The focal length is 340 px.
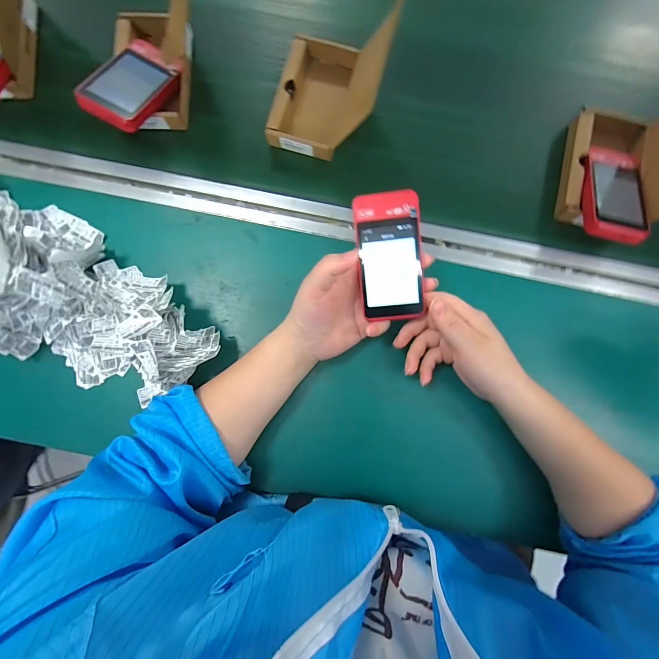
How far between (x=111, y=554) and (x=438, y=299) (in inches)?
12.43

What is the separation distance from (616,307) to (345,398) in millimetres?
330

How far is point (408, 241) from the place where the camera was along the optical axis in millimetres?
326

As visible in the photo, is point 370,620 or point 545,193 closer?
point 370,620

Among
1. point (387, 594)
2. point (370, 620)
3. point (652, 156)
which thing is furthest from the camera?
point (652, 156)

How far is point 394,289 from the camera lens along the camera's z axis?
0.33 metres

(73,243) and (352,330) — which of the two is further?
(73,243)

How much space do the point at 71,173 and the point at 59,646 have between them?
0.49 meters

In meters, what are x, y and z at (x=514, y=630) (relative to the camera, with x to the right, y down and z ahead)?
(0.129, 0.210, 0.225)

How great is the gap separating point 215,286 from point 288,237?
4.11 inches

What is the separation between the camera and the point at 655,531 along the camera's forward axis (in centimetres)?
26.5

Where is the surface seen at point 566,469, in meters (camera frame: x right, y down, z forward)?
(0.226, 0.134, 0.312)

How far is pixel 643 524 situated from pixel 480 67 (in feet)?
5.14

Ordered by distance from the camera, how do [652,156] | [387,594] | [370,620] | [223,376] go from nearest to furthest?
[370,620]
[387,594]
[223,376]
[652,156]

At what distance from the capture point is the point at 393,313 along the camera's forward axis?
335 mm

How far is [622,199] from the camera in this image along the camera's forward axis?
0.39 metres

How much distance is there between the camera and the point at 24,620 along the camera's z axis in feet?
0.58

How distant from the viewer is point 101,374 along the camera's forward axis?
1.287ft

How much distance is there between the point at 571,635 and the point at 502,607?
4.3cm

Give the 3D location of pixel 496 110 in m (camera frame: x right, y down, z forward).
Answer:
(0.628, -0.821, 1.275)

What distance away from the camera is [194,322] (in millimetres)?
393

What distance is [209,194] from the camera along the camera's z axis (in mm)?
434
